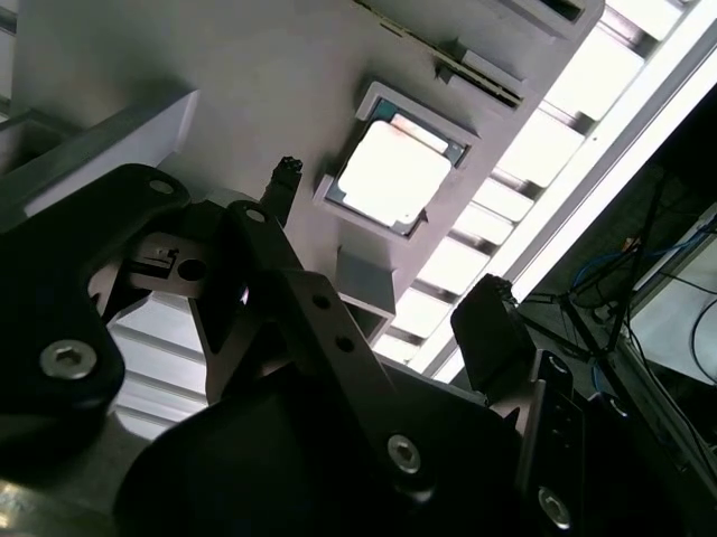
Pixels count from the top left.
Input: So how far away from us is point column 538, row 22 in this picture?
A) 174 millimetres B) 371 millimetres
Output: A
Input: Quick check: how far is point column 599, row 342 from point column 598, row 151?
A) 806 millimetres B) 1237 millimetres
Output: B
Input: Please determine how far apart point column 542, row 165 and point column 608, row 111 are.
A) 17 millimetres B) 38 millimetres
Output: B
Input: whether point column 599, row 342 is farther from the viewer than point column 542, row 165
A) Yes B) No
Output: A
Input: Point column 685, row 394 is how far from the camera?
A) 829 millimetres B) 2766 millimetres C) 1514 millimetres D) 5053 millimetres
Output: C
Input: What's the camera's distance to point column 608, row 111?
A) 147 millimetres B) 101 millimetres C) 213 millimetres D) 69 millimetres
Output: C
